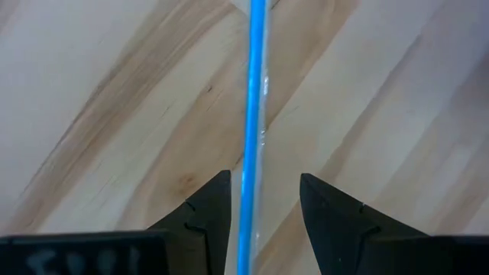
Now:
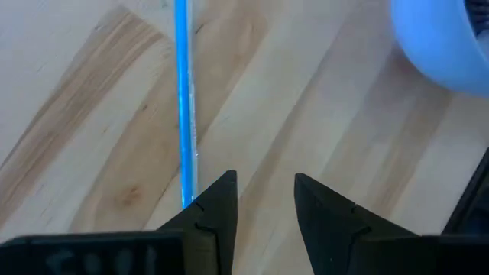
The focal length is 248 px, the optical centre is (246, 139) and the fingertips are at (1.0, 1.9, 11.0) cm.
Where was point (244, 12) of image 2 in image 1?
out of view
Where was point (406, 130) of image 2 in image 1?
out of view
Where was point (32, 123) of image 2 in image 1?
[92, 98]
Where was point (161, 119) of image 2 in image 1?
[227, 103]
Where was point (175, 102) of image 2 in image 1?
[243, 85]
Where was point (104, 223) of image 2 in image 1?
[157, 212]
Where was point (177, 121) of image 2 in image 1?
[244, 106]
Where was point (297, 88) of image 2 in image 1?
[378, 80]
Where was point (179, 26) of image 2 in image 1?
[254, 0]
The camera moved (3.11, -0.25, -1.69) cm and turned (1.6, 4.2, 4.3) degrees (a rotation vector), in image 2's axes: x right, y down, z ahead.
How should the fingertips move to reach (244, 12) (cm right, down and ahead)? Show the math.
Match in image 1: out of view, so can't triangulate
Estimated depth ≈ 16.2 cm
Right of the camera = (x − centre x) × depth / focal length = (244 − 246) × 16.2 / 248 = -0.1 cm
Down from the camera = (y − centre y) × depth / focal length = (12 − 139) × 16.2 / 248 = -8.3 cm
Offset = (right, down, depth) − fingertips = (-0.1, -8.3, 16.2) − (1.0, 1.9, 11.0) = (-1.1, -10.2, 5.2) cm
If I closed now, would that point be between the fingertips? no
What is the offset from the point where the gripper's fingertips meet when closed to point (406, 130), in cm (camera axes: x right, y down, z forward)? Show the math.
Match in image 1: out of view, so can't triangulate
Estimated depth ≈ 20.4 cm
Right of the camera ≈ 13.3 cm
Down from the camera ≈ -0.8 cm
Offset = (right, down, depth) − fingertips = (13.3, -0.8, 20.4) − (1.0, 1.9, 11.0) = (12.3, -2.7, 9.4) cm
If I closed now, would that point be between the fingertips? no
